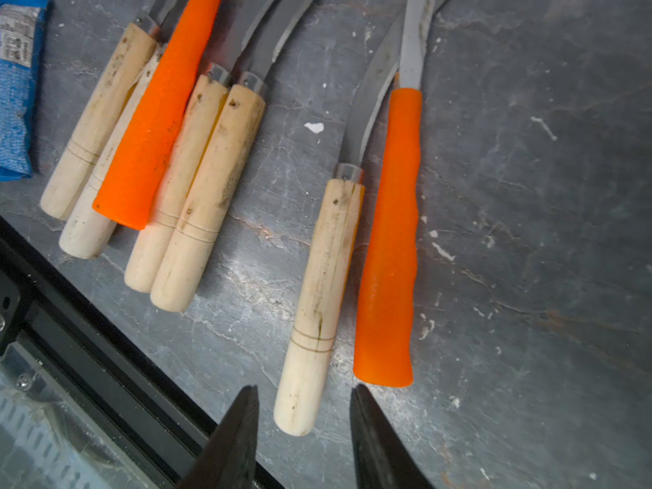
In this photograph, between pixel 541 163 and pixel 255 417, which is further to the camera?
pixel 541 163

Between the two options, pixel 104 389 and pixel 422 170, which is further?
pixel 104 389

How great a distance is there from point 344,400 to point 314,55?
0.19 metres

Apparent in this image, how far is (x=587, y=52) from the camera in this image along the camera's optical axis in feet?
0.46

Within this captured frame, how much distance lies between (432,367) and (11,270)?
1.033 feet

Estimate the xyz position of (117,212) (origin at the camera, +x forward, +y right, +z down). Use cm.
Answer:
(13.8, -11.2, -1.6)

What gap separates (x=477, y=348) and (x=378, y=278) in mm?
66

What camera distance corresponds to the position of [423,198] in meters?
0.16

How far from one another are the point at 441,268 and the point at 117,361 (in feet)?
0.76

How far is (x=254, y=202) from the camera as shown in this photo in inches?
6.70

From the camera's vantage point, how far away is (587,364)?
0.15 m

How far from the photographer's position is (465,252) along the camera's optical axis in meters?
0.15

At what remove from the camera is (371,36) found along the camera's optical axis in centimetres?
15.4

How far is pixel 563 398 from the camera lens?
0.15 metres

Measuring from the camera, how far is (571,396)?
0.15 metres

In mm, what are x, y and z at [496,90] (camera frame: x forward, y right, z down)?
(147, 86, -74)

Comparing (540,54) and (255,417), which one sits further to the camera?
(540,54)
